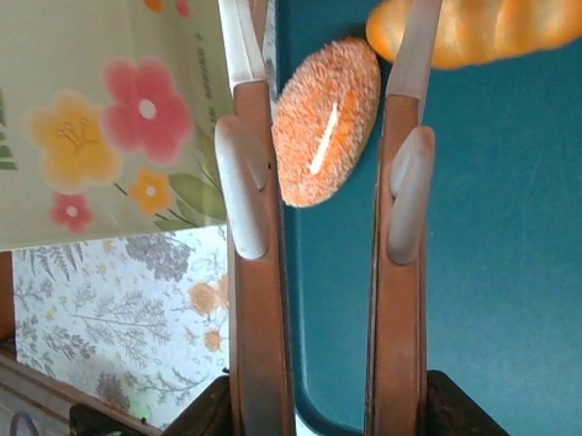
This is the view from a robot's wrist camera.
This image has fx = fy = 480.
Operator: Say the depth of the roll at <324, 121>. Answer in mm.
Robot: The camera is 286 millimetres from the roll at <324, 121>.
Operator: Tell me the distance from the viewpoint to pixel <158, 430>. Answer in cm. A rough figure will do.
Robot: Roughly 48 centimetres.
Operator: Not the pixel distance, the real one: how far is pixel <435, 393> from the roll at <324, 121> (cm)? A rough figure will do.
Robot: I get 23 centimetres.
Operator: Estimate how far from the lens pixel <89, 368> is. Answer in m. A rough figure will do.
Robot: 0.54 metres from the camera.
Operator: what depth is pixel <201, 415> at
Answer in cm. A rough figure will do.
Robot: Depth: 7 centimetres.
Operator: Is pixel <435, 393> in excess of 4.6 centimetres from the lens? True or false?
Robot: true
